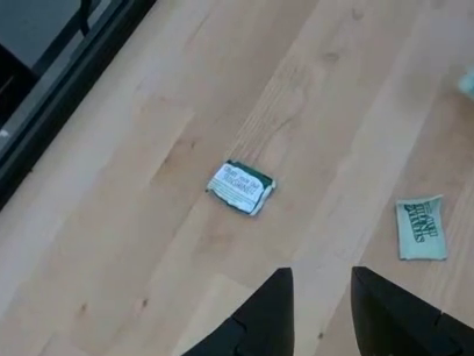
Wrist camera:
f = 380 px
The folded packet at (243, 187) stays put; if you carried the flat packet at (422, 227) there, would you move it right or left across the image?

left

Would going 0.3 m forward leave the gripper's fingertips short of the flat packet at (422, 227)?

No.

